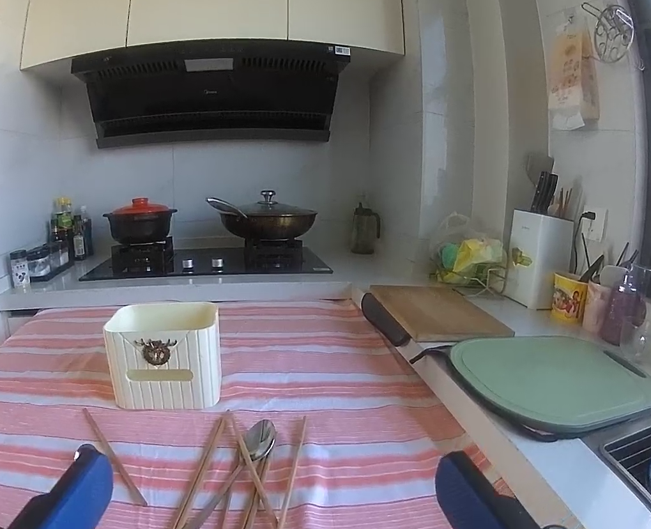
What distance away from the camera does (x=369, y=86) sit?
1.517 m

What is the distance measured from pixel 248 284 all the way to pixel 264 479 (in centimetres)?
65.6

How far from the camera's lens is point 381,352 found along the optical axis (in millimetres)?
747

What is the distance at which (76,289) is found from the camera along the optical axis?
897 millimetres

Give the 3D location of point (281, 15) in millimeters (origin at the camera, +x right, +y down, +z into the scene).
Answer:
(-105, -792, 1051)

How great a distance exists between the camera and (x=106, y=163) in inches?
53.17

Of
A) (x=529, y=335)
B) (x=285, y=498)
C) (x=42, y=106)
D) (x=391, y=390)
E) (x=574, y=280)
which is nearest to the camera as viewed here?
(x=285, y=498)

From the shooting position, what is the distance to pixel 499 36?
3.063 ft

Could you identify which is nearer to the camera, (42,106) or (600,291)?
(600,291)

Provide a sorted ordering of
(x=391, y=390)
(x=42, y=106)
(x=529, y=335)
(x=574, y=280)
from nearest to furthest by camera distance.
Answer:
(x=391, y=390) → (x=529, y=335) → (x=574, y=280) → (x=42, y=106)

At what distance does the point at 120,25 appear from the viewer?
3.082 feet

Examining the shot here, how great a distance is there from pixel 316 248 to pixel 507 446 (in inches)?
47.60

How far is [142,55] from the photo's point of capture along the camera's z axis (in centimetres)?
99.1

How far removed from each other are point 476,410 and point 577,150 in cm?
84.4

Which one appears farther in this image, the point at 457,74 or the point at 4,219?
the point at 457,74

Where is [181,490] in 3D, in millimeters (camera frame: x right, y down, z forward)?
(-151, 239, 346)

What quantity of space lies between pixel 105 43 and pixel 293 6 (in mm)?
587

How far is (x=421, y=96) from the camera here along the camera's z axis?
1.093 meters

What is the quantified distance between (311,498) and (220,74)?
4.225ft

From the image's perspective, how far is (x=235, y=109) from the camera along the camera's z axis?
1304 mm

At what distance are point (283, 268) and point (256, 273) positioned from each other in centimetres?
9.8

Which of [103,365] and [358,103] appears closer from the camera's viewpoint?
[103,365]

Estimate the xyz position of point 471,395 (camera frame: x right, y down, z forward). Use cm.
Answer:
(19.8, 16.4, 47.7)
